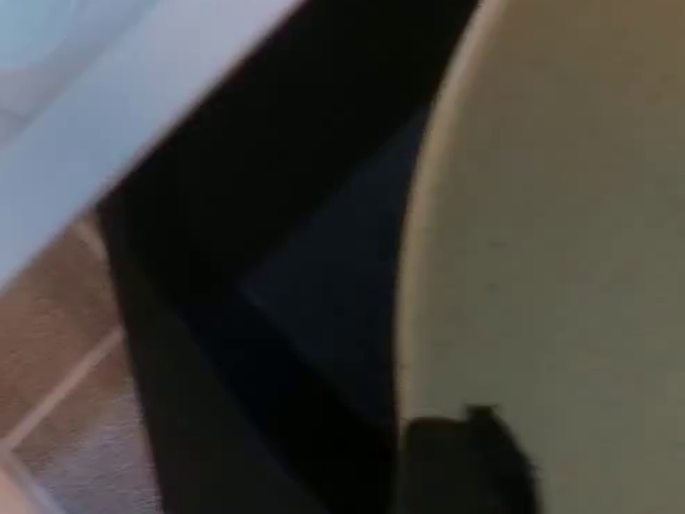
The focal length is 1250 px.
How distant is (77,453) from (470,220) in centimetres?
14.4

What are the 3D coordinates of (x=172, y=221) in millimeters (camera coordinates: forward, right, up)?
(265, -36, 7)

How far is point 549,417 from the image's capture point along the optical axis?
164 millimetres

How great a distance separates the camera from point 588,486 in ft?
0.548

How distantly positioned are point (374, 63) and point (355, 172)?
24 millimetres

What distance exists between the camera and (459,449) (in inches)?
4.43

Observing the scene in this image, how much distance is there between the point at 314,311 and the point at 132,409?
4.3cm

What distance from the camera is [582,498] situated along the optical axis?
166 mm

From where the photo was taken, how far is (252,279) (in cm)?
26.6

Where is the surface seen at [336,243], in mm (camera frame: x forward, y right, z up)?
(267, -1, 3)

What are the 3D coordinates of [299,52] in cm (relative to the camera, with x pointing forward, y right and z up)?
(26.9, -0.9, 4.4)

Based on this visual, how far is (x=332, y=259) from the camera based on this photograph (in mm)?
267

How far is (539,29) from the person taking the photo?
14.7 centimetres

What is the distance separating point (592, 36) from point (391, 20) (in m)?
0.119

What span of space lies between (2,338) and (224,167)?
0.061 metres

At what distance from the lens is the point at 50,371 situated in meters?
0.266

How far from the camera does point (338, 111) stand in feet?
0.879

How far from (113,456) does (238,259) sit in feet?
0.163
